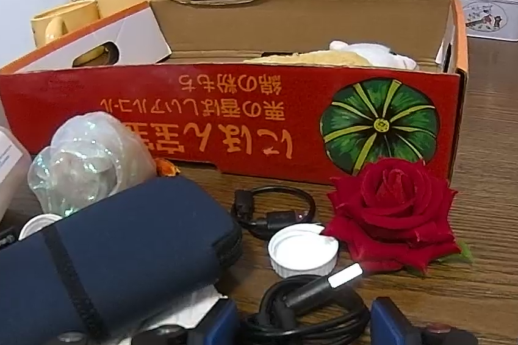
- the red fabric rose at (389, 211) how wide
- 0.050 meters.
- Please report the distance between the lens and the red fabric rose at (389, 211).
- 0.181 meters.
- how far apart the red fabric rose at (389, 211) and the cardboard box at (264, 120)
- 0.088 meters.
